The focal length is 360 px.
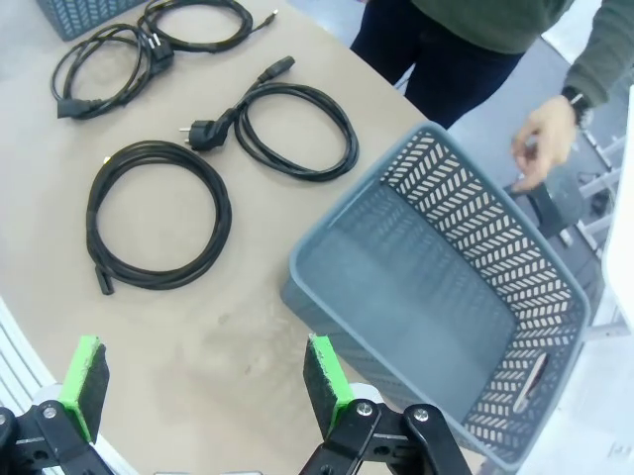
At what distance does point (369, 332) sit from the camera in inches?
15.62

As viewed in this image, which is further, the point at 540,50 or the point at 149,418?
the point at 540,50

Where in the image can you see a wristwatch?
(579,102)

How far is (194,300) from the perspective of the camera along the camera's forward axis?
14.23 inches

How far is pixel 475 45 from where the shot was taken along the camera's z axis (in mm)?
585

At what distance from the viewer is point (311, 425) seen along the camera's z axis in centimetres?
35.1

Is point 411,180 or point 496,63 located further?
point 496,63

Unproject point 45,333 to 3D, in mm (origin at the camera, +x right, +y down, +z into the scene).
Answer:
(-301, 99, 307)

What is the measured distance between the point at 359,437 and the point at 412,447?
0.017 m

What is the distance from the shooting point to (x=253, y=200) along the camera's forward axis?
409 mm

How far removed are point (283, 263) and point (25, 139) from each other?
0.399 meters

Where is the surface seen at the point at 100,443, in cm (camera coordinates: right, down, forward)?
(-23.0, 21.3, 28.9)

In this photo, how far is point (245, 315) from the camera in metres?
0.370

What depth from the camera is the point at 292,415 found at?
0.350 metres

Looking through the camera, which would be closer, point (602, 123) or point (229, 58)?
point (229, 58)

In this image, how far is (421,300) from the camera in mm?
424

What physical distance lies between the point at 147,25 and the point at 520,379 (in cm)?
69.7

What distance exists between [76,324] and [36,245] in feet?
0.360
